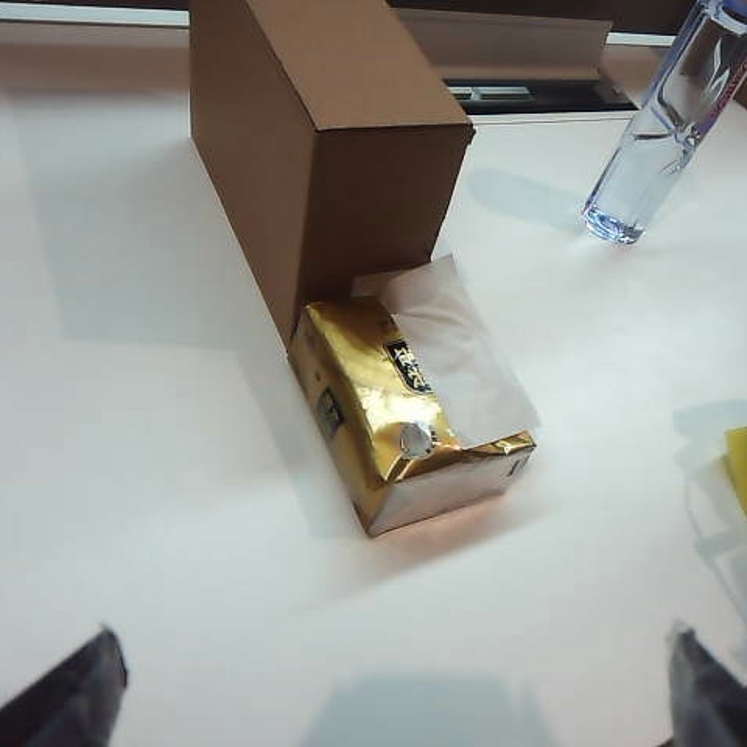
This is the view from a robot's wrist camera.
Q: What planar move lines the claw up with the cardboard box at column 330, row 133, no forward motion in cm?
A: Just 5.8 centimetres to the left and 1.5 centimetres up.
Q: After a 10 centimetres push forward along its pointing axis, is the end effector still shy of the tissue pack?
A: yep
